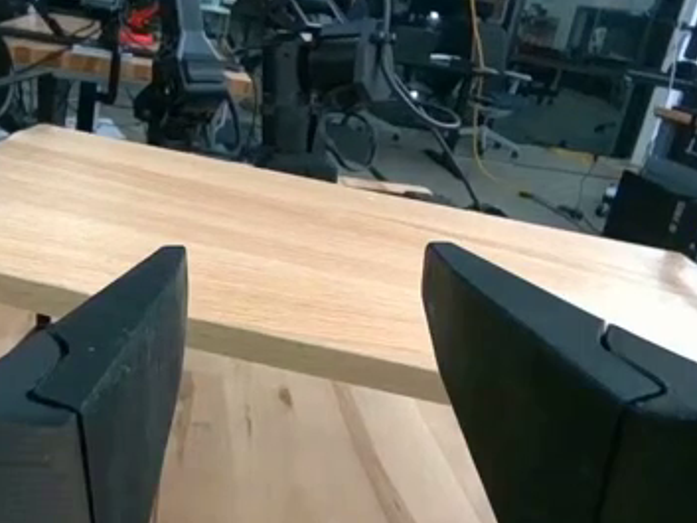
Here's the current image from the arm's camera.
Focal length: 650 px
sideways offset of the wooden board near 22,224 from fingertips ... Left: 10.9 cm.
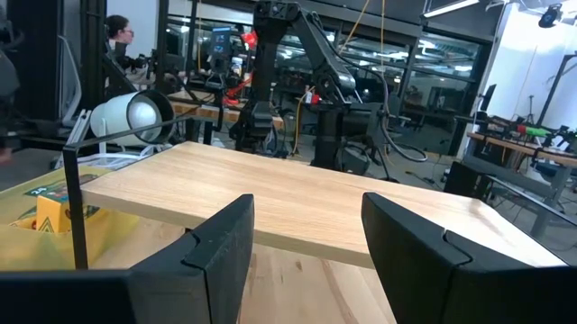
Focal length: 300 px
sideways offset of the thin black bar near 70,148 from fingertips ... Left: 17.6 cm.
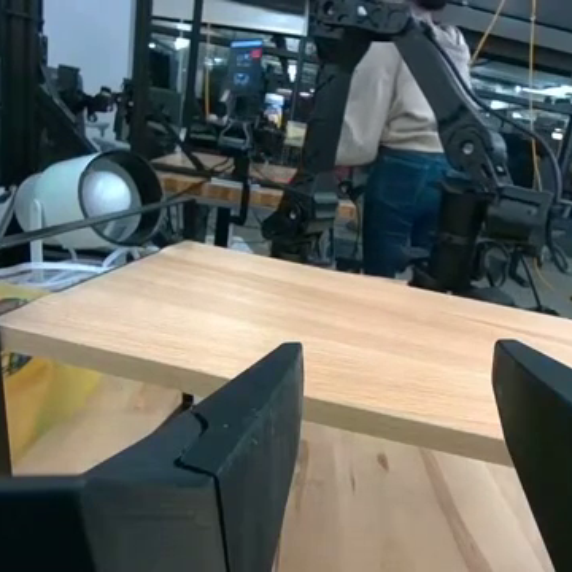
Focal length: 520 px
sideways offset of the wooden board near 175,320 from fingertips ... Left: 10.6 cm.
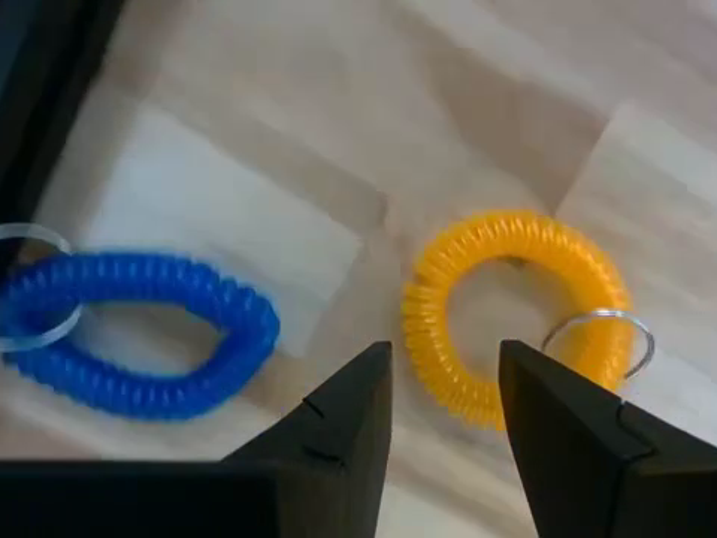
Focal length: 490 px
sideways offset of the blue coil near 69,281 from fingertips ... Left: 8.0 cm.
